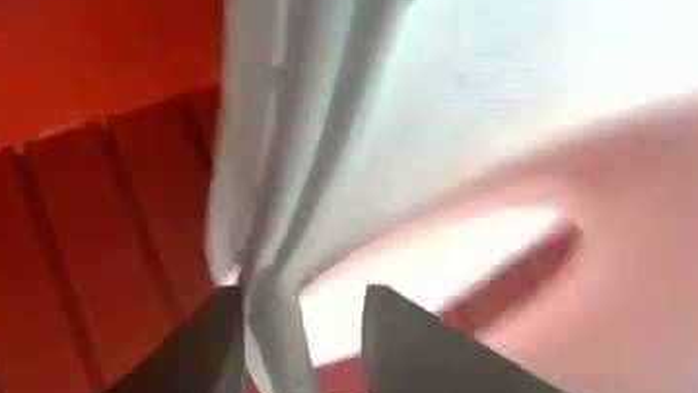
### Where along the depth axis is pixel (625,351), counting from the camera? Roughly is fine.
22 centimetres

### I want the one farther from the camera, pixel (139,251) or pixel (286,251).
pixel (139,251)

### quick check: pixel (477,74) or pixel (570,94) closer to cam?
pixel (477,74)

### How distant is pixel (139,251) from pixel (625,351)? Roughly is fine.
17 centimetres

